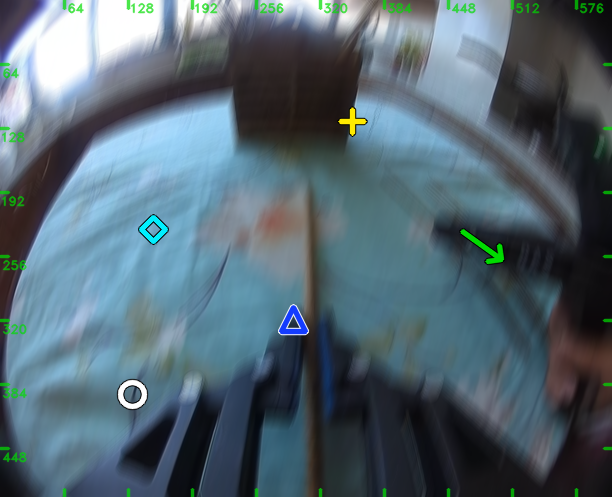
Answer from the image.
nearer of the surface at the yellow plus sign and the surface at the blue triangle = surface at the blue triangle
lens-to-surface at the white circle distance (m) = 0.093
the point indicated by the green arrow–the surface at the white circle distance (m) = 0.229
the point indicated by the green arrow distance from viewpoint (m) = 0.101
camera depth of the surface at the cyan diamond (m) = 0.169
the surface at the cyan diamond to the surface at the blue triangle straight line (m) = 0.149
